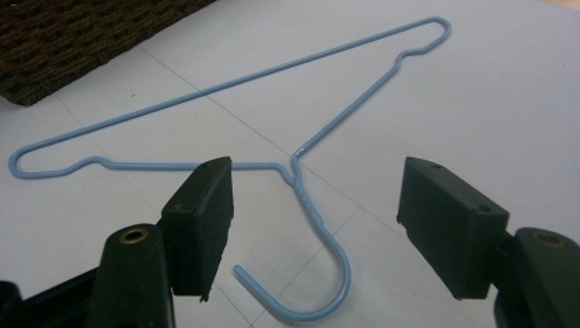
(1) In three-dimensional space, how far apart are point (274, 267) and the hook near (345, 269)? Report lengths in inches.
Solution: 1.6 in
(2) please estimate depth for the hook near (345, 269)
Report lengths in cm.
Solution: 16.1 cm
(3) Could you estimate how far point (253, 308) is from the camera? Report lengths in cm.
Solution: 15.9 cm
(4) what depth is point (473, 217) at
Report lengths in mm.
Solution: 68 mm
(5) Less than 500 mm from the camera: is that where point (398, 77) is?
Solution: Yes
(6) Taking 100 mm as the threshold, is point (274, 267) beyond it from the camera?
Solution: Yes
